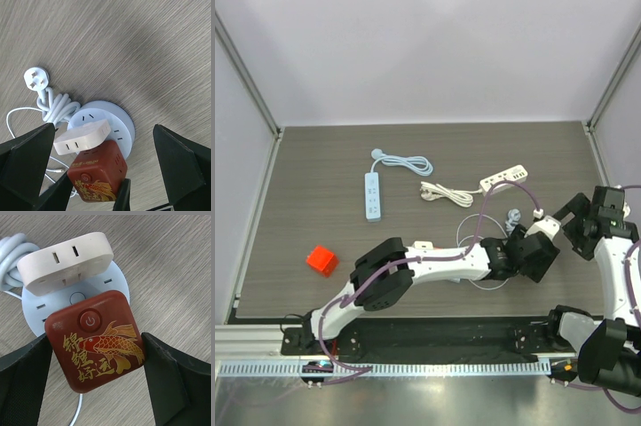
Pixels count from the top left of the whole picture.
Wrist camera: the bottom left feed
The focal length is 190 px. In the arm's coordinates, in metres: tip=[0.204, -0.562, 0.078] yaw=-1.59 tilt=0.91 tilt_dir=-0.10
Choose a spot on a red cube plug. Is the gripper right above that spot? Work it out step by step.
Red cube plug: at (94, 340)
Going straight down, the gripper lands at: (98, 335)
Offset right in the image ≈ -0.005 m
Offset up in the image ≈ 0.000 m
Image right, in the arm's axes = (cos(yaw), sin(yaw)) = (cos(-1.59), sin(-1.59)) = (-0.019, -1.000)
Image up, in the arm's axes = (-sin(yaw), cos(yaw)) = (1.000, -0.019)
Move = offset right · image right + offset up · image up = -0.005 · (-0.019, -1.000) + 0.000 · (1.000, -0.019) = (0.000, 0.005) m
New position = tip + move = (0.204, -0.562) + (0.000, 0.005) = (0.204, -0.557) m
Length of the move = √(0.000² + 0.005²) = 0.005 m
Lined up (within 0.02 m)? 0.005 < 0.02, so yes
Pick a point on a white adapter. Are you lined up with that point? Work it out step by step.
White adapter: at (64, 262)
Going straight down, the gripper lands at: (98, 335)
Offset right in the image ≈ -0.024 m
Offset up in the image ≈ 0.048 m
Image right, in the arm's axes = (cos(yaw), sin(yaw)) = (cos(-1.59), sin(-1.59)) = (-0.019, -1.000)
Image up, in the arm's axes = (-sin(yaw), cos(yaw)) = (1.000, -0.019)
Move = offset right · image right + offset up · image up = -0.024 · (-0.019, -1.000) + 0.048 · (1.000, -0.019) = (0.048, 0.023) m
New position = tip + move = (0.204, -0.562) + (0.048, 0.023) = (0.252, -0.539) m
Length of the move = √(0.048² + 0.023²) = 0.053 m
Lined up (within 0.02 m)? 0.053 ≥ 0.02, so no
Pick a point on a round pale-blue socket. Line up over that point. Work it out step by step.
Round pale-blue socket: at (113, 279)
Going straight down, the gripper lands at: (98, 335)
Offset right in the image ≈ 0.017 m
Offset up in the image ≈ 0.051 m
Image right, in the arm's axes = (cos(yaw), sin(yaw)) = (cos(-1.59), sin(-1.59)) = (-0.019, -1.000)
Image up, in the arm's axes = (-sin(yaw), cos(yaw)) = (1.000, -0.019)
Move = offset right · image right + offset up · image up = 0.017 · (-0.019, -1.000) + 0.051 · (1.000, -0.019) = (0.051, -0.018) m
New position = tip + move = (0.204, -0.562) + (0.051, -0.018) = (0.255, -0.580) m
Length of the move = √(0.051² + (-0.018)²) = 0.054 m
Lined up already (within 0.02 m)? 0.054 ≥ 0.02, so no
